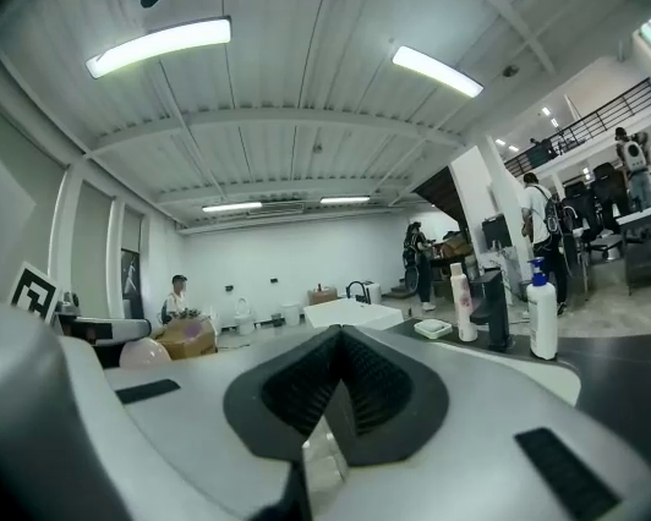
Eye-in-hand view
The range from the camera to point [217, 107] is 1.52 m.
The range from the camera to point [316, 193] is 4.33 m.
The range from the camera to point [294, 310] is 4.25 m.
The range from the camera to point [474, 173] is 3.10 m.
The range from the camera to point [201, 166] is 2.51 m.
